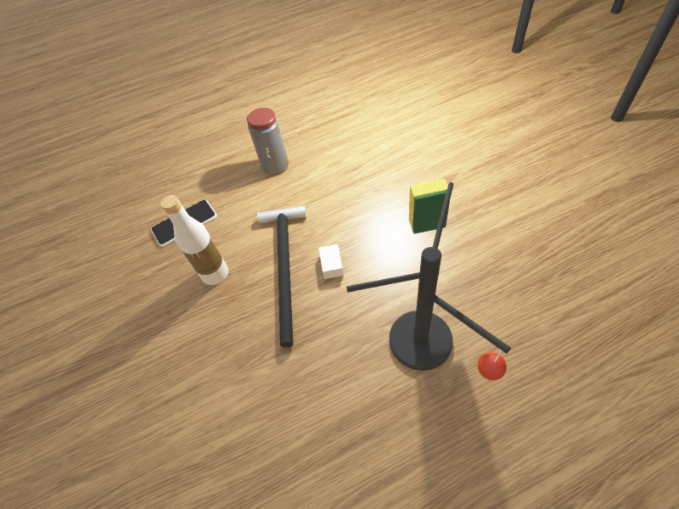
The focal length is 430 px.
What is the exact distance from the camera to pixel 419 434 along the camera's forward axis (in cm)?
69.6

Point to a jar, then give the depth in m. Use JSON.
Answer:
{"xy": [267, 140], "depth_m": 0.988}

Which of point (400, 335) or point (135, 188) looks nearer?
point (400, 335)

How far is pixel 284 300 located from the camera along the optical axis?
2.747 ft

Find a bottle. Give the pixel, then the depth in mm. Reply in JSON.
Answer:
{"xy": [195, 243], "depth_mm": 795}

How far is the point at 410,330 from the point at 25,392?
2.414ft

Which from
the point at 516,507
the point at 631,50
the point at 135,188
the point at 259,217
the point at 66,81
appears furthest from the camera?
the point at 66,81

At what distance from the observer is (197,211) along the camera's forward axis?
1023mm

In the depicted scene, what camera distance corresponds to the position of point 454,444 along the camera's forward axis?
68.3cm

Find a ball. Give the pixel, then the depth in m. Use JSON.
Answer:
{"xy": [491, 366], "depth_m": 0.602}

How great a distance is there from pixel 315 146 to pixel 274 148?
0.149 metres

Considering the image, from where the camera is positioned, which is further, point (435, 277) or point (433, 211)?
point (433, 211)

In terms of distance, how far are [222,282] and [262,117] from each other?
0.383 meters

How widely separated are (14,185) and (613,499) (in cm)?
149.3

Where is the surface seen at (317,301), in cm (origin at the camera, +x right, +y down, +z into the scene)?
(-4.5, 9.5, 85.8)

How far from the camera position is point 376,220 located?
96.3cm

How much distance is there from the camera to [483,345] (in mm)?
771

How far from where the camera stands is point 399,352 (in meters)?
0.765

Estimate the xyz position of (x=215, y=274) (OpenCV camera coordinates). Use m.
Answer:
(-0.257, 0.041, 0.882)

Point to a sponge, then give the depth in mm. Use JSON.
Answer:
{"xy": [427, 205], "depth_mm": 676}

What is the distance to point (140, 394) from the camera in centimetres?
78.5
